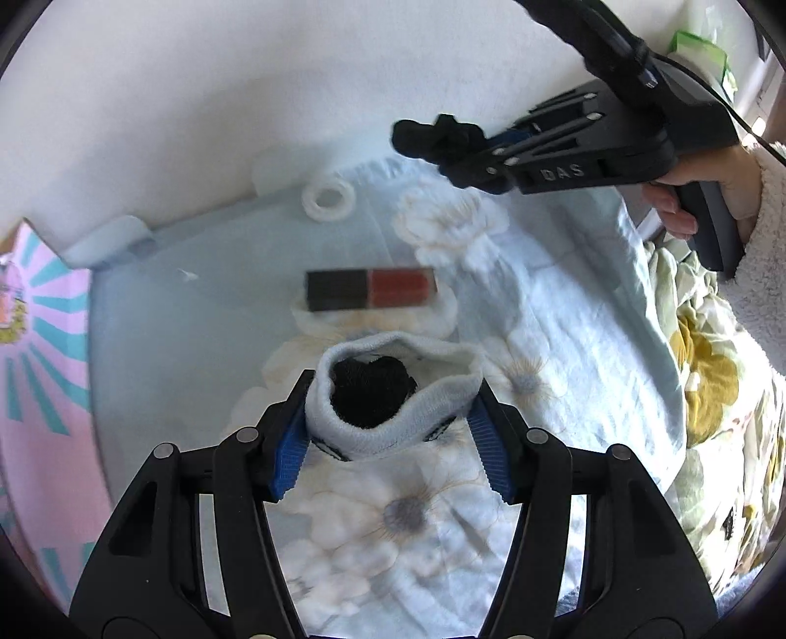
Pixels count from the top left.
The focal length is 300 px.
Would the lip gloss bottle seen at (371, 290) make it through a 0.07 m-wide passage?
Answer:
Yes
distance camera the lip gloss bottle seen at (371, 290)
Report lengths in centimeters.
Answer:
20.0 cm
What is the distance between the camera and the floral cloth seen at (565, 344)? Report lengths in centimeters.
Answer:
22.1 cm
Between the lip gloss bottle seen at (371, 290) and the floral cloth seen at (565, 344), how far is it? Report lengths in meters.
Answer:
0.163 m
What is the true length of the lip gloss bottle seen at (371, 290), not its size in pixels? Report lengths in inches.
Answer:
3.6 in
